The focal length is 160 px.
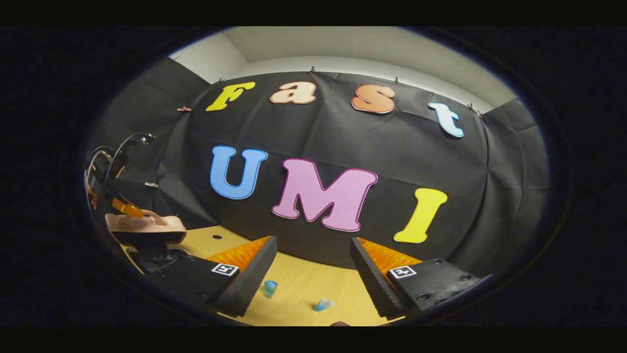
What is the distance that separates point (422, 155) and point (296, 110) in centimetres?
62.0

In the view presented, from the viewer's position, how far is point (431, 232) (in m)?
0.532

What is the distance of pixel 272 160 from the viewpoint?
2.327 ft

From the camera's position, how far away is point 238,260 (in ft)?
0.290

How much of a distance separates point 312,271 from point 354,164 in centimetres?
60.6

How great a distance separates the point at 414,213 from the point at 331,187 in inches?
15.30

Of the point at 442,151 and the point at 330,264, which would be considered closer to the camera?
the point at 442,151

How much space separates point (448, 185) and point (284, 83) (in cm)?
101.0

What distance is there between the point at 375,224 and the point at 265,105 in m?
0.856

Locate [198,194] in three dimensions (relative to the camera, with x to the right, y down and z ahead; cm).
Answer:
(-66.9, 9.2, 70.8)

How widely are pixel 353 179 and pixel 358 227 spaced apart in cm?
23.8

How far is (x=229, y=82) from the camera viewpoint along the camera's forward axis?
65.8 cm

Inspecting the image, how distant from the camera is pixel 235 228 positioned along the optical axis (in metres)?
0.794

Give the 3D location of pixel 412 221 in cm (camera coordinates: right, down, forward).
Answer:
(42.5, 20.0, 55.7)

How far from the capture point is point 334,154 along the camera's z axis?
0.632m

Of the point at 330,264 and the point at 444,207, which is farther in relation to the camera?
the point at 330,264

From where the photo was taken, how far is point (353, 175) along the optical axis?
0.615 m

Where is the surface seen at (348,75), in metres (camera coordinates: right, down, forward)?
(0.169, -0.608, 0.610)

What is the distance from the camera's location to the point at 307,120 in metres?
0.658

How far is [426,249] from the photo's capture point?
1.762 ft
